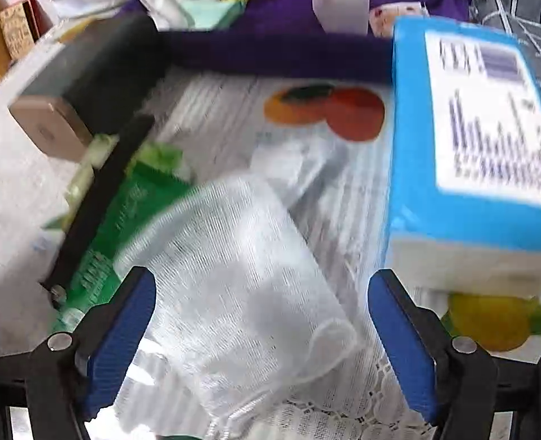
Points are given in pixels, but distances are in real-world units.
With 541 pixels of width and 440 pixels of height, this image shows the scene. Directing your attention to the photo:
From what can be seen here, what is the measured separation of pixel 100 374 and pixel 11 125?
1.196ft

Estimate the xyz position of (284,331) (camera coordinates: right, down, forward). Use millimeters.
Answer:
(7, 53, 159)

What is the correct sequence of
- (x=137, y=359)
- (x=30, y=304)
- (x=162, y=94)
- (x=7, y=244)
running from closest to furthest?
1. (x=137, y=359)
2. (x=30, y=304)
3. (x=7, y=244)
4. (x=162, y=94)

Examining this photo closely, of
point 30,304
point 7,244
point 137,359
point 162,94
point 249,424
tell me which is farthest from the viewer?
point 162,94

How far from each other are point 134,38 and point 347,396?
277 millimetres

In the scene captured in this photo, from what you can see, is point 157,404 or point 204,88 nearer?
point 157,404

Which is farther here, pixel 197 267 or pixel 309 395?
pixel 197 267

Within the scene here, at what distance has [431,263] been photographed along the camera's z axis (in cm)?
13.1

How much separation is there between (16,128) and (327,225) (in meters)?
0.34

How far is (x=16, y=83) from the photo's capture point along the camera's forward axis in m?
0.35

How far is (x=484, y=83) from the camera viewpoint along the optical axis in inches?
5.65

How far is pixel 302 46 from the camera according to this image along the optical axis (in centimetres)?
22.9

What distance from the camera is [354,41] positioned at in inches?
8.45

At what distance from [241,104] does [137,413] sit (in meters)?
0.21

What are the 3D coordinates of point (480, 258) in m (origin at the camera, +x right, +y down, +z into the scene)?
(0.081, 0.017, 0.117)

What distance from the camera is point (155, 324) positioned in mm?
166

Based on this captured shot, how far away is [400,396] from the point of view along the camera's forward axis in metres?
0.14

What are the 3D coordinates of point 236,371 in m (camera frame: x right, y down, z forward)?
(-0.016, 0.072, 0.153)

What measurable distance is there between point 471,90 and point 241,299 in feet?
0.50

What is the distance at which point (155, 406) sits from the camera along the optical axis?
14.8 cm

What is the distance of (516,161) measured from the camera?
0.12m

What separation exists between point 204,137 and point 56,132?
0.365ft

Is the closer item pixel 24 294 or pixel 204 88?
pixel 24 294
